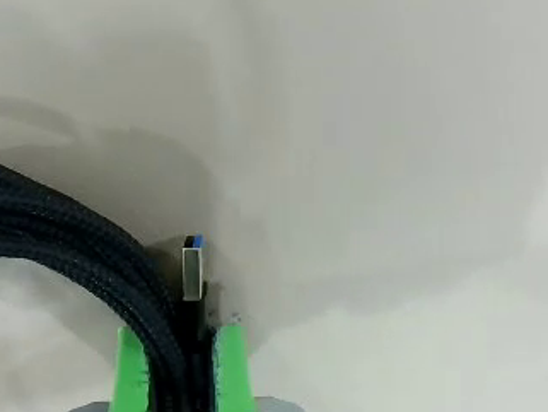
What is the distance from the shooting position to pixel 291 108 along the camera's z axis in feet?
0.467

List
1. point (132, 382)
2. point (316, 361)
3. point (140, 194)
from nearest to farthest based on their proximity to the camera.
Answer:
point (132, 382), point (140, 194), point (316, 361)

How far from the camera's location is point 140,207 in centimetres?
14.4

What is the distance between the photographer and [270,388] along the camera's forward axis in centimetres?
16.9

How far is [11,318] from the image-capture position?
0.148m

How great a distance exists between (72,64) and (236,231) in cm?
5.6

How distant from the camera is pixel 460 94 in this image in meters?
0.149

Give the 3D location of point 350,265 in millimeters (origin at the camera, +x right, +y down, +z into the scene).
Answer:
(20, 15, 160)

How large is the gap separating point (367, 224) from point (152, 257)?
0.055 metres

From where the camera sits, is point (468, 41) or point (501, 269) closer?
point (468, 41)

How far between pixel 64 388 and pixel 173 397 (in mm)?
39

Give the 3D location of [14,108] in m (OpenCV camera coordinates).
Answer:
(-0.058, -0.022, 0.130)

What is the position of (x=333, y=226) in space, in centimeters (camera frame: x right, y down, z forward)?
(1.5, 0.5, 15.5)

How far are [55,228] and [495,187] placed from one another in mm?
112

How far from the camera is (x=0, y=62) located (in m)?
0.126

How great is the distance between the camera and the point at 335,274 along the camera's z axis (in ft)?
0.524

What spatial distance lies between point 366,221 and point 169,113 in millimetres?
56

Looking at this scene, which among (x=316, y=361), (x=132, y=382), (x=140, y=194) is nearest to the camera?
(x=132, y=382)

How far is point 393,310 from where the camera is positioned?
0.167m

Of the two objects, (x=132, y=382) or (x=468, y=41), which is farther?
(x=468, y=41)

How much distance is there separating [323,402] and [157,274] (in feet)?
0.221

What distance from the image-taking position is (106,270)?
131 millimetres
